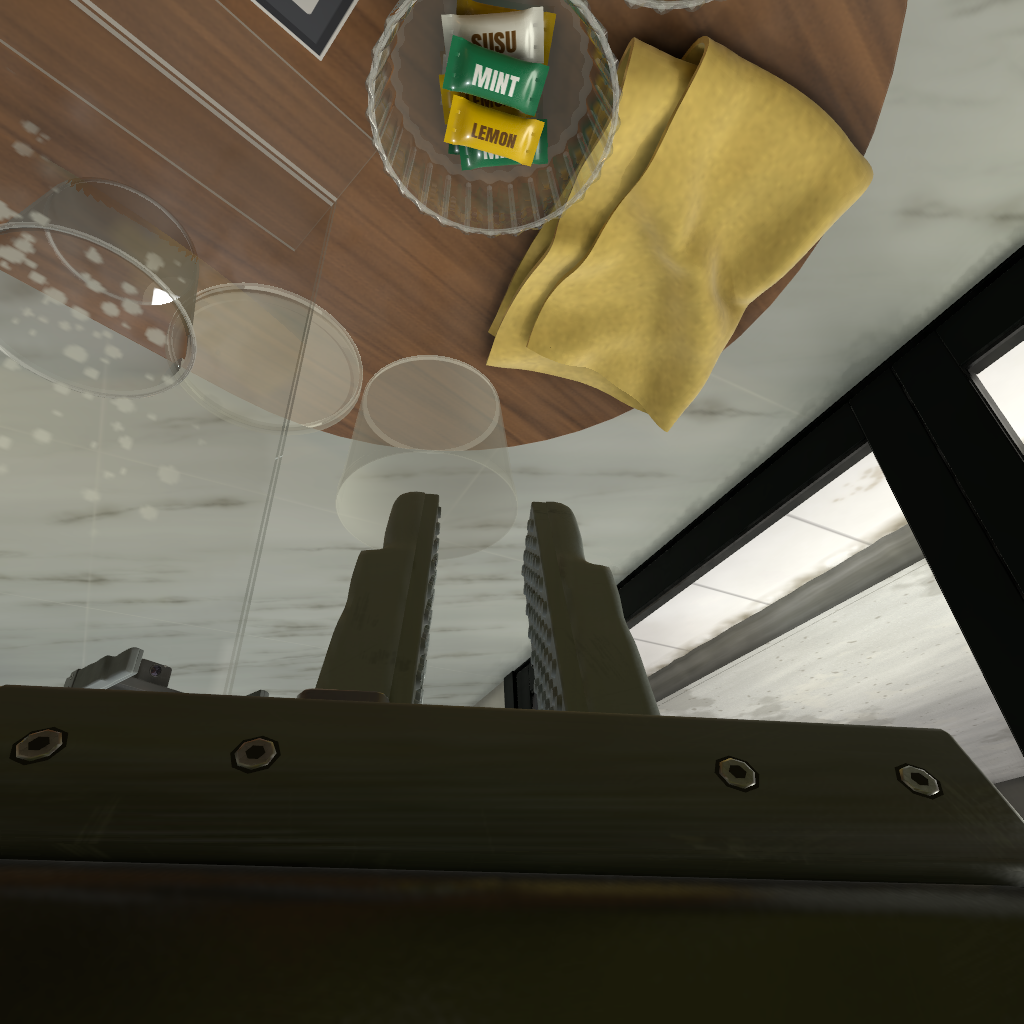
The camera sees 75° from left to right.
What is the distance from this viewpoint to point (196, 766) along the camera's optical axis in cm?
6.5

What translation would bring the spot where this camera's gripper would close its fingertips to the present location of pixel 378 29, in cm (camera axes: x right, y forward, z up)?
(-4.8, 11.2, 20.7)

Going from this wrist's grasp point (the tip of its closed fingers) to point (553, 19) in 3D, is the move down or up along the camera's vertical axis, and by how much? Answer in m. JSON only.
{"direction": "up", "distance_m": 0.205}

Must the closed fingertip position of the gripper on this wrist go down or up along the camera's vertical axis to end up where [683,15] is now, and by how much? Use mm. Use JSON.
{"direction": "up", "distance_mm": 213}

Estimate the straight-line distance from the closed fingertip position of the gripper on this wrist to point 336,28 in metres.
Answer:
0.244

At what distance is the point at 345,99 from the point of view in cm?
29.7

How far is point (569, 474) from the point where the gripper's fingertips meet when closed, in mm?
1068

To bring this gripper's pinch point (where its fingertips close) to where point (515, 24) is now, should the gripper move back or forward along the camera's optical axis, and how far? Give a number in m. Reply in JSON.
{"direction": "forward", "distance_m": 0.096}

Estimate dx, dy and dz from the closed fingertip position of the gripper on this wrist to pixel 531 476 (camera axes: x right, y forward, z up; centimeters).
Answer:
(4.3, 105.9, 7.1)

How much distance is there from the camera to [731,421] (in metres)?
1.129

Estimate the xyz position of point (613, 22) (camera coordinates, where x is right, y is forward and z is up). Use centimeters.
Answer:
(4.3, 27.8, 20.6)

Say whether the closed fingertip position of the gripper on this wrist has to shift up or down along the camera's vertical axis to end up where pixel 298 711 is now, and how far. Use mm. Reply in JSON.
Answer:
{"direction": "down", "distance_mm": 17}

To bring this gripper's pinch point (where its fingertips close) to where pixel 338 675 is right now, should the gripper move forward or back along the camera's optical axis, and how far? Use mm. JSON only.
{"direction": "back", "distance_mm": 67}

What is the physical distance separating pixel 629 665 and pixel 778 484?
116.8 cm

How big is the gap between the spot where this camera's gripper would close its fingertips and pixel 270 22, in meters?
0.251

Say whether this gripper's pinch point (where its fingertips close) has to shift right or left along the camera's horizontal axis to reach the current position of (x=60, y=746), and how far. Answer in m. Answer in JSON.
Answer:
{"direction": "left", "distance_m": 0.037}

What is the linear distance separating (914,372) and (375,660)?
1.107 meters

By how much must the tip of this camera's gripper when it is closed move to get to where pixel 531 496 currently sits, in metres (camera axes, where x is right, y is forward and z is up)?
(0.045, 1.108, 0.035)

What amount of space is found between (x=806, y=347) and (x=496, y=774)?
1076mm

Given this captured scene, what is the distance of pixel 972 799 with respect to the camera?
0.233 ft
